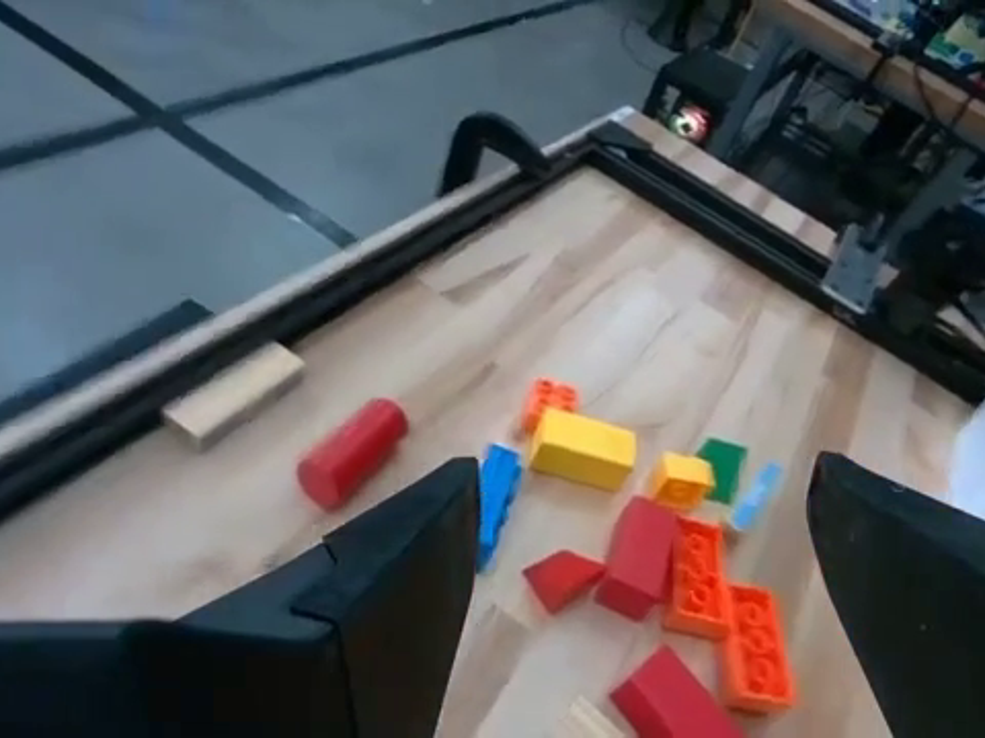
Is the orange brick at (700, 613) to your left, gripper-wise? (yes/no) no
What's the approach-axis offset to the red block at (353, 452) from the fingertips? Roughly 22.2 cm ahead of the tips.
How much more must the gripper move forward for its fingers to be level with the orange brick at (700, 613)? Estimated 21.2 cm.
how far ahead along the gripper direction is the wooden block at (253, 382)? Close to 25.4 cm.
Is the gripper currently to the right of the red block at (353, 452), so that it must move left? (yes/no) yes
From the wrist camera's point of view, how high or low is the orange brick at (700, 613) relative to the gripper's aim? I'd say 20.1 cm down.
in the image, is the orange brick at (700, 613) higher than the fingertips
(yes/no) No.
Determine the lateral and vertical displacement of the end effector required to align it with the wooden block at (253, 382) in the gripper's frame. It's 19.7 cm left and 7.6 cm down in the gripper's frame.
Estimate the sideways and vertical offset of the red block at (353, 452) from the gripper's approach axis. The in-plane displacement from the gripper axis to the red block at (353, 452) amounts to 13.2 cm left and 10.4 cm down.
